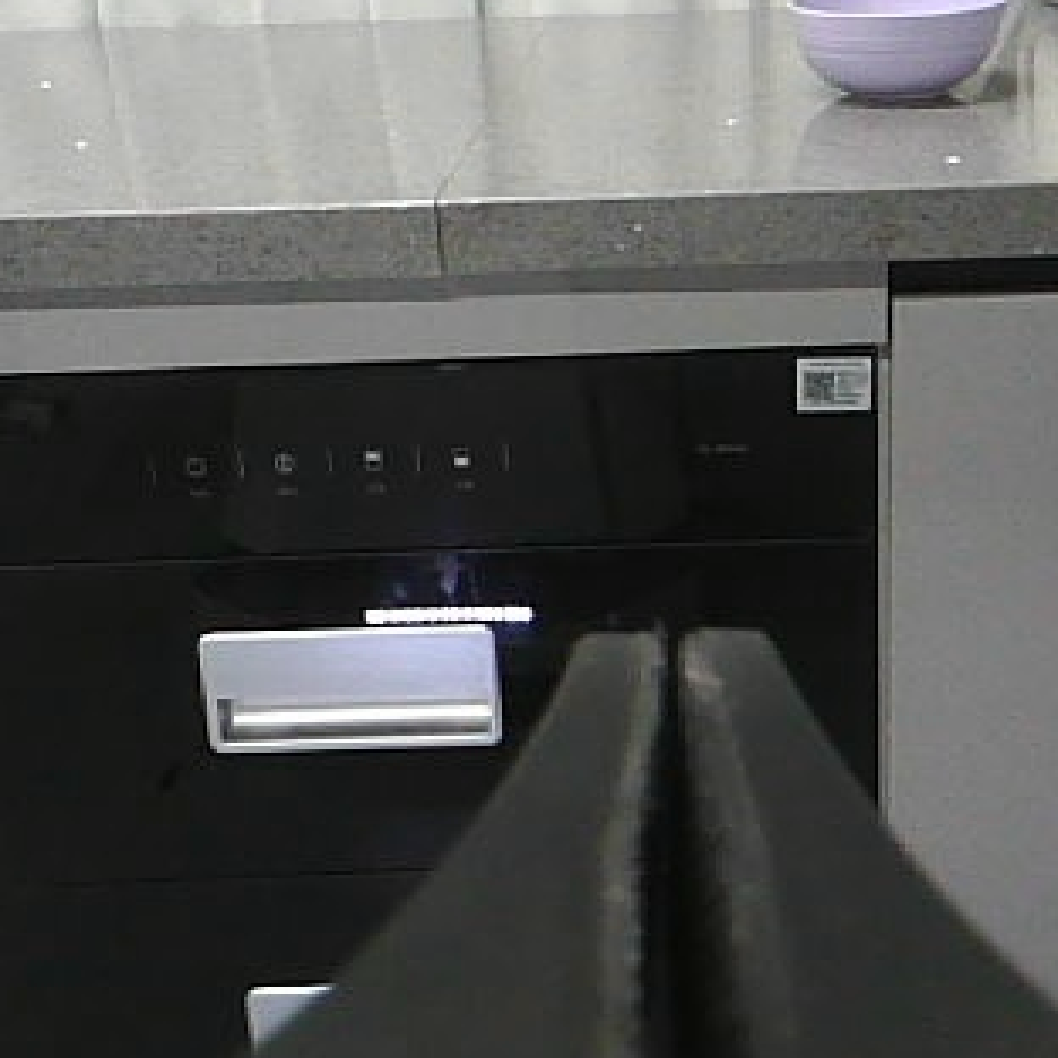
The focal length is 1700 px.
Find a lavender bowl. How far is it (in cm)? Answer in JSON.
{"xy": [893, 42], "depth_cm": 99.1}
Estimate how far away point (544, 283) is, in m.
0.870
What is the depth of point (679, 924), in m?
0.105
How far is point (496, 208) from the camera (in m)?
0.847
